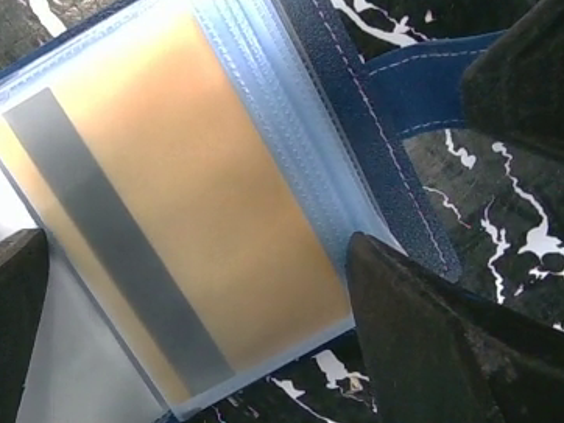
Question: From this vantage point, how far off is the point at (483, 192), in millimetres?
Answer: 163 millimetres

Question: How far back from the lens is the point at (516, 162), in millimetres?
Answer: 162 millimetres

Question: Which of the point at (274, 70) and the point at (345, 380) is at the greater distance from the camera?
Answer: the point at (345, 380)

Question: Could you work out the distance between the point at (405, 374) and the point at (483, 192), in millimetres?
Answer: 68 millimetres

